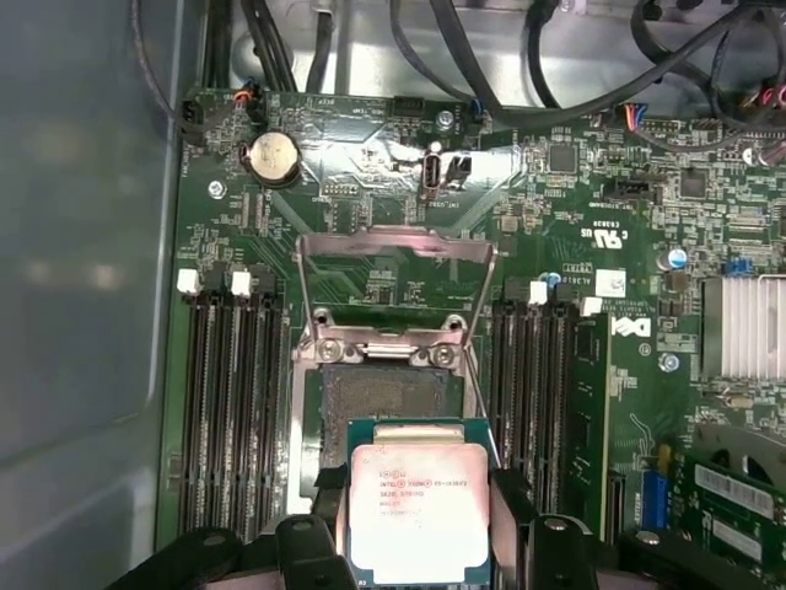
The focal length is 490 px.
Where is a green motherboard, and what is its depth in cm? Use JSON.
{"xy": [590, 370], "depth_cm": 18.6}
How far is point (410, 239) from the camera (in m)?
0.149
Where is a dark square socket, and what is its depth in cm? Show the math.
Pixel: (375, 398)
Edges: (322, 414), (457, 414)
Size in pixels = 457 - 322 = 135 px
Physical size ≈ 5.6 cm
Depth = focal length · physical size / size in pixels = 490 · 5.6 / 135 = 20.3 cm
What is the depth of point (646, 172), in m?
0.213
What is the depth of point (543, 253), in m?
0.210
